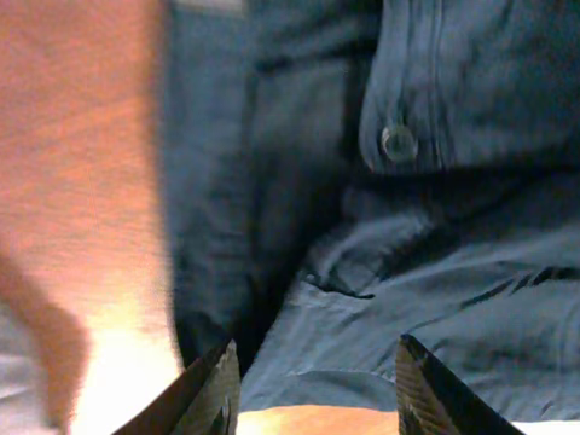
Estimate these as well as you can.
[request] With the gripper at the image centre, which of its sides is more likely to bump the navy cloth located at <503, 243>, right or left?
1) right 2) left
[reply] 1)
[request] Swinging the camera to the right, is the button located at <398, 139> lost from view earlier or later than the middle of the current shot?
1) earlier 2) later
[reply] 2)
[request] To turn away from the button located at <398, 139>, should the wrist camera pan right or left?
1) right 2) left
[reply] 2)
